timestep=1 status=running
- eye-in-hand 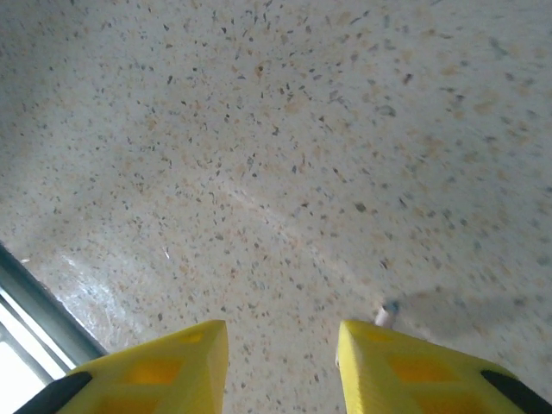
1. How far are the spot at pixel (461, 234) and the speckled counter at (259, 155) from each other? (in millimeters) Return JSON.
{"result_mm": 84}
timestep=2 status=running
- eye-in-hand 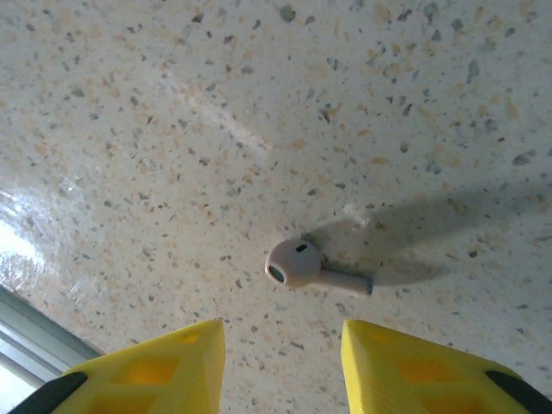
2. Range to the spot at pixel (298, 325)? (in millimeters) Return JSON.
{"result_mm": 124}
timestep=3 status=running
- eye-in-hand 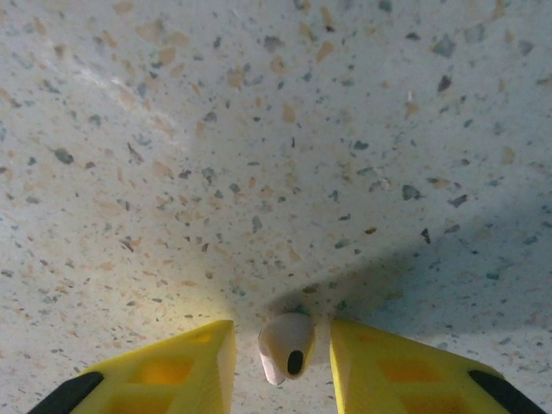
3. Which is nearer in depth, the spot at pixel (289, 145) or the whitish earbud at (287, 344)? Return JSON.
{"result": "spot at pixel (289, 145)"}
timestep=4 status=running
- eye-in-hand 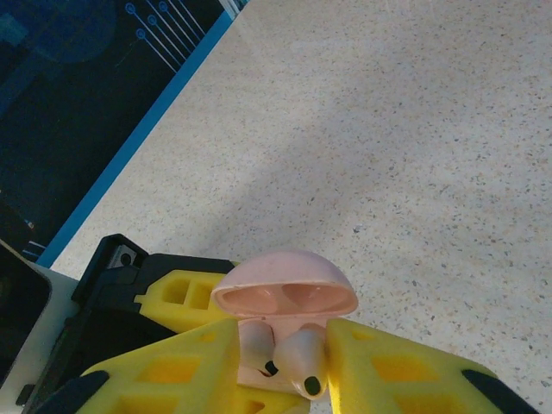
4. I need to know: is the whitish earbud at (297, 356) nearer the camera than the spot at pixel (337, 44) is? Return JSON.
{"result": true}
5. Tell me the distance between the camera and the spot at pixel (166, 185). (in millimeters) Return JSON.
{"result_mm": 509}
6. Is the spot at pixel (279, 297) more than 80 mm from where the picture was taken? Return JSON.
{"result": true}
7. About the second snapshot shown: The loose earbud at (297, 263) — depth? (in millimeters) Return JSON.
{"result_mm": 98}
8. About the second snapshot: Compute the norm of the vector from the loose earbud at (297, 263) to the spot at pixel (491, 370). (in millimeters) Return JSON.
{"result_mm": 51}
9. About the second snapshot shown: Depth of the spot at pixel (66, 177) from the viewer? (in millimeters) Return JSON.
{"result_mm": 124}
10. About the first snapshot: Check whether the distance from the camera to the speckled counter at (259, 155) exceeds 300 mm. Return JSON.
{"result": false}
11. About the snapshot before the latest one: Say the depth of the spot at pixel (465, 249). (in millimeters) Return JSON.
{"result_mm": 74}
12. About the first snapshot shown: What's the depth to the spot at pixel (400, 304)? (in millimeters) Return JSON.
{"result_mm": 134}
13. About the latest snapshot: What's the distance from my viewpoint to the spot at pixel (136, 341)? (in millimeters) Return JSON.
{"result_mm": 143}
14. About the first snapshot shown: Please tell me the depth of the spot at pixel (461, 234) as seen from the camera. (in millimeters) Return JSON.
{"result_mm": 118}
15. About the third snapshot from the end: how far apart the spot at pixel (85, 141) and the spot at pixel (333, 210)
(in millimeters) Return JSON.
{"result_mm": 85}
